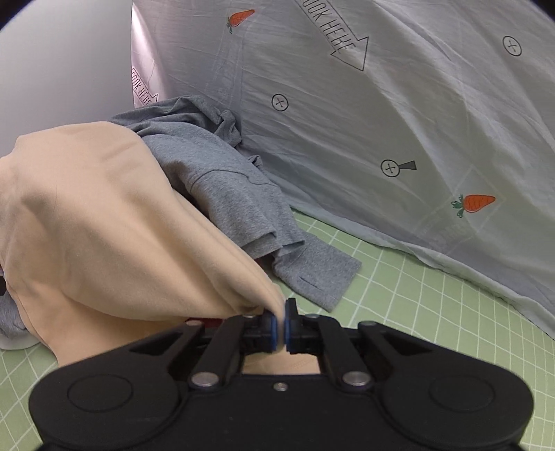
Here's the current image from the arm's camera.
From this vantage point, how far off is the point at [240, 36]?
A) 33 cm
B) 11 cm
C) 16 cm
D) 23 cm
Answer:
A)
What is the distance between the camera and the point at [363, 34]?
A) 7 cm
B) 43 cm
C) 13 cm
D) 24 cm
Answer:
D)
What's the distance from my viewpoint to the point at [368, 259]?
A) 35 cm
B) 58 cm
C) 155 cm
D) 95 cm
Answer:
A)
